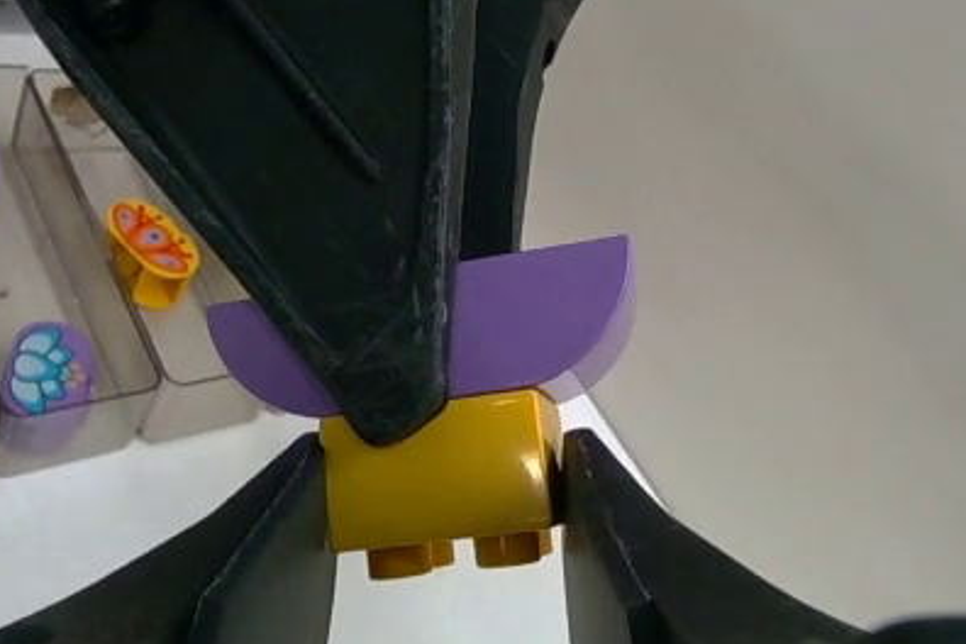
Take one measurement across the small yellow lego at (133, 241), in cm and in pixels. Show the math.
Physical span ≈ 6.0 cm
Opposite edges: (107, 215), (182, 289)
Span in the image = sqrt((182 - 107)^2 + (289 - 215)^2) = 105 px
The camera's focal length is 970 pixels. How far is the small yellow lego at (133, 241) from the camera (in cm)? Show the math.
Distance from the camera = focal length * physical span / span in the image = 970 * 6.0 / 105 = 55.4 cm
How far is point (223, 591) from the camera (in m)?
0.086
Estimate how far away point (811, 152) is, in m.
0.578
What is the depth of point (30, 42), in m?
0.667
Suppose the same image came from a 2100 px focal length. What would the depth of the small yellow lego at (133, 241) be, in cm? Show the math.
Distance from the camera = focal length * physical span / span in the image = 2100 * 6.0 / 105 = 120.0 cm
